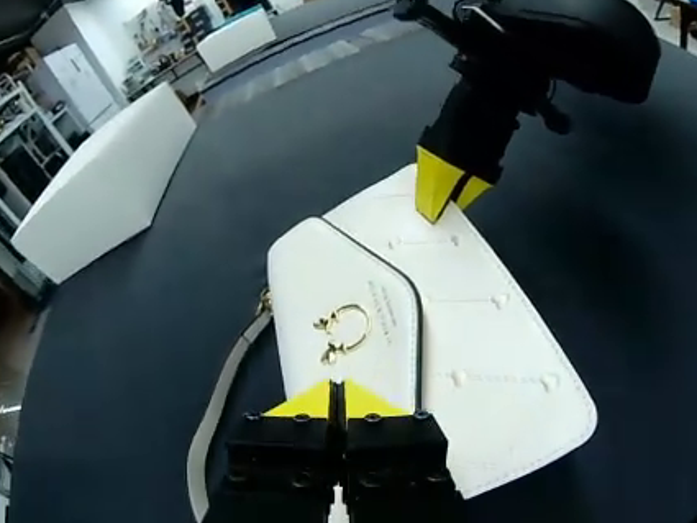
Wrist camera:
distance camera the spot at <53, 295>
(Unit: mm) 511 mm
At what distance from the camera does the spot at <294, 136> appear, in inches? 19.2 in
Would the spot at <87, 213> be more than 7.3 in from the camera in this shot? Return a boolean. True
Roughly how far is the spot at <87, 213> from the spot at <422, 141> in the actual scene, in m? 0.526 m
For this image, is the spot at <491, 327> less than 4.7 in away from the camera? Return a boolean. False
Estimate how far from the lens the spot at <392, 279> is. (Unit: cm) 18.9 cm
